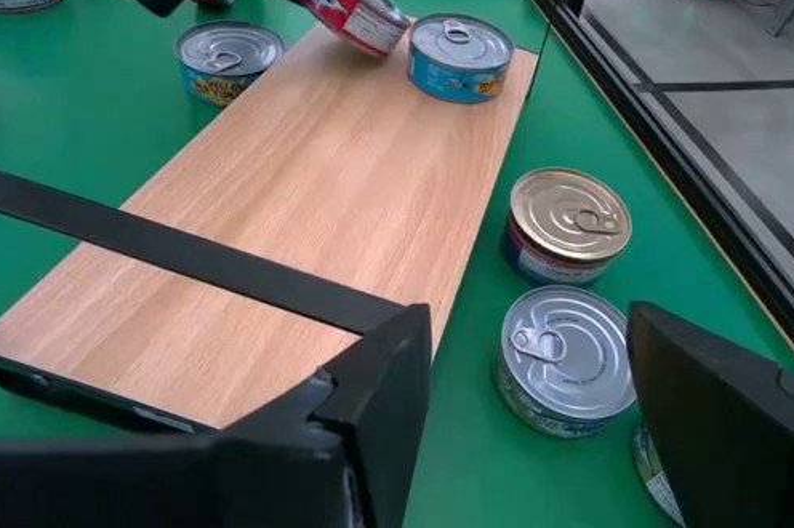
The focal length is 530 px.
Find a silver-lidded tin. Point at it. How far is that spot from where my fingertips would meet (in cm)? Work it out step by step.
Where the fingertips would meet: pixel (524, 331), depth ≈ 10.9 cm
Silver-lidded tin: pixel (567, 352), depth ≈ 30.4 cm
Ahead = object depth - fingertip depth = 30.4 - 10.9 = 19.5 cm
Right of the fingertips ≈ 4.4 cm
Down from the fingertips ≈ 4.6 cm
Distance = √(ahead² + right² + down²) = √(19.5² + 4.4² + 4.6²) = 20.5 cm
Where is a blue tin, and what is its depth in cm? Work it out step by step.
Location: (460, 56)
Edges: (409, 51), (508, 65)
Apparent size = √((508 - 409)² + (65 - 51)²) = 100 px
Actual size ≈ 7.8 cm
Depth = focal length × actual size / apparent size = 530 × 7.8 / 100 = 41.3 cm
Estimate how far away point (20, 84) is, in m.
0.412
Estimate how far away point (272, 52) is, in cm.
45.2
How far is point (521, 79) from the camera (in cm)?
45.7
